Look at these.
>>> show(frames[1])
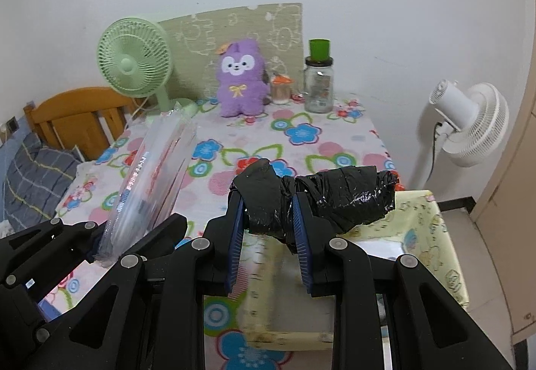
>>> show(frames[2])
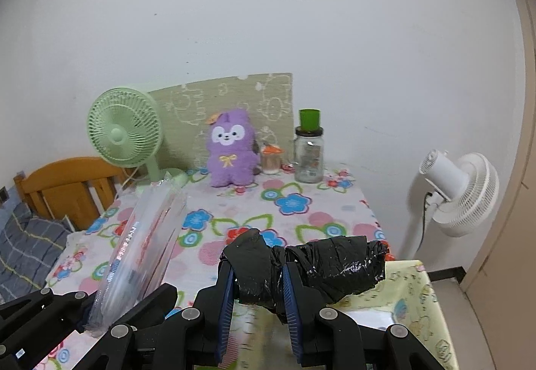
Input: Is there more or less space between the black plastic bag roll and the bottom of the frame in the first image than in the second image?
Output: more
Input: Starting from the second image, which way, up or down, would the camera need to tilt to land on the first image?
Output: down
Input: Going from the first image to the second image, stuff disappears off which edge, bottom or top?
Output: bottom
